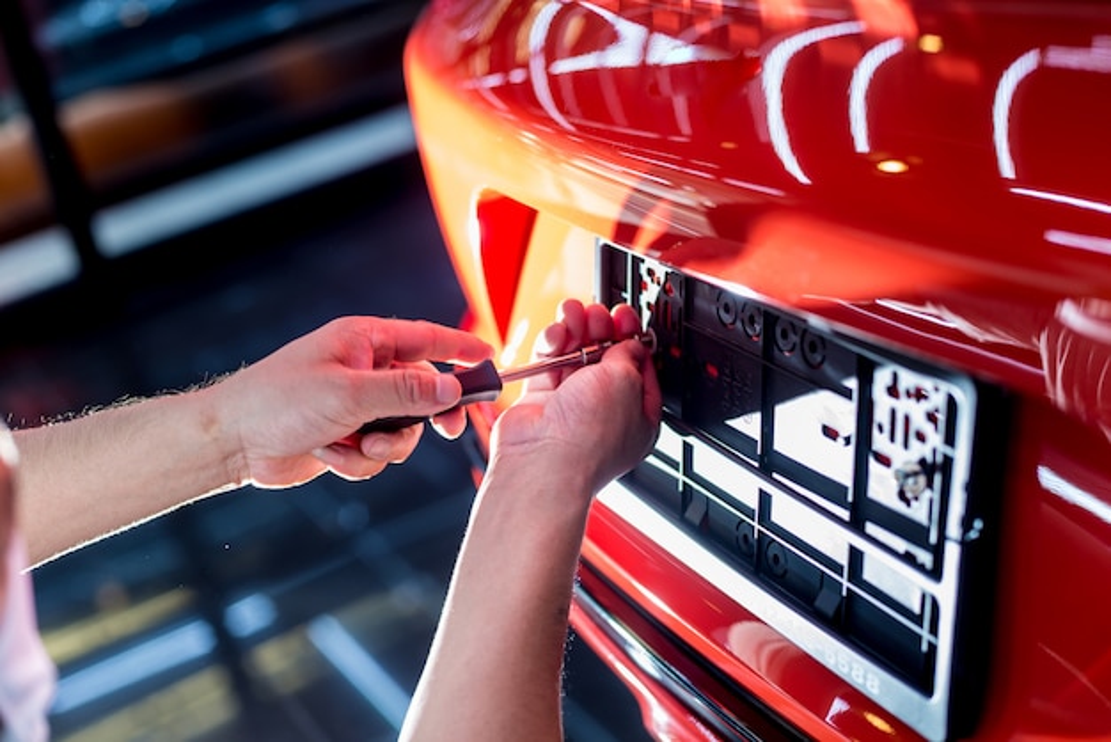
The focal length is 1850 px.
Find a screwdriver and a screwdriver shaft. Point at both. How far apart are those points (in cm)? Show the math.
Screwdriver: pixel (494, 380), depth ≈ 117.9 cm
Screwdriver shaft: pixel (565, 361), depth ≈ 114.4 cm
Offset across the image ≈ 4.7 cm
Depth offset = 117.9 − 114.4 = 3.5 cm
Total distance = √(offset across the image² + depth offset²) = √(4.7² + 3.5²) = 5.9 cm
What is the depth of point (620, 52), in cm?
109.0
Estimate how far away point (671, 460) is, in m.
1.138
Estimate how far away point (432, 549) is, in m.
1.705
